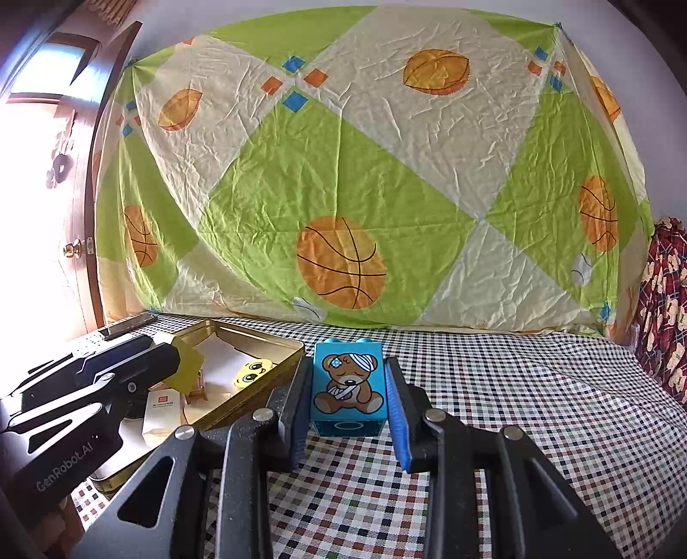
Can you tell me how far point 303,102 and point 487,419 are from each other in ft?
1.83

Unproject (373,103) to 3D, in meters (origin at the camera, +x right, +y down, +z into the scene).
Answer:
(0.046, -0.334, 0.370)

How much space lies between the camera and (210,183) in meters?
0.44

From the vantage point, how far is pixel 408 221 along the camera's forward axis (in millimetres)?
411

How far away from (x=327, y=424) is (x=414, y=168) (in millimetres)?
408

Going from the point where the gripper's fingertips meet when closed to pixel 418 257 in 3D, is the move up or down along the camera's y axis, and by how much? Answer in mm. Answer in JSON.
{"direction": "up", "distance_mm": 99}

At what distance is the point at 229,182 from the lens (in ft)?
1.43

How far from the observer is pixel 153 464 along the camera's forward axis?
0.05 metres

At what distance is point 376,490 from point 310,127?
0.51m

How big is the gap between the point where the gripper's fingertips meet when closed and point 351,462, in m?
0.12

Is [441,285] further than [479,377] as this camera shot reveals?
Yes

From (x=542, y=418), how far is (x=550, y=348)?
0.20 meters

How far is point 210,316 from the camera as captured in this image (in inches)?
21.26

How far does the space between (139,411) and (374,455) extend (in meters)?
0.25

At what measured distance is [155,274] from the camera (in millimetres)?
512

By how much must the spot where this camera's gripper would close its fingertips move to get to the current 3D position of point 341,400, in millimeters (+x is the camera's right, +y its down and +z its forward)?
(-3, 6, -28)

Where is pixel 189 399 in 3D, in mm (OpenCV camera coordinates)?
(-159, 105, 218)

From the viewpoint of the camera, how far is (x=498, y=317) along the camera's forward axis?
1.393 feet

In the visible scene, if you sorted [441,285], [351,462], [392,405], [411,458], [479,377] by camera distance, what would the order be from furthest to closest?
[441,285], [479,377], [351,462], [392,405], [411,458]

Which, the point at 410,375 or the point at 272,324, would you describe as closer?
the point at 410,375

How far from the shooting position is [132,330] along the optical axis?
1.465ft

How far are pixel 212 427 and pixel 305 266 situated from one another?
32.0cm

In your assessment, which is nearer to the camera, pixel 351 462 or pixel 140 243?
pixel 351 462

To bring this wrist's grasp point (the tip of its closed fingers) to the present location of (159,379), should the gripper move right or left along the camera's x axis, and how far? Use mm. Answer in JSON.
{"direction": "left", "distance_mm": 99}

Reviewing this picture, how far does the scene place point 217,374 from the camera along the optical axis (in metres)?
0.31

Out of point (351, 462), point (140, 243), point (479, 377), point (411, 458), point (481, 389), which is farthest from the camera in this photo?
point (140, 243)

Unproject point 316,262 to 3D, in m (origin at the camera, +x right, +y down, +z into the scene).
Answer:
(-0.052, -0.058, 0.448)
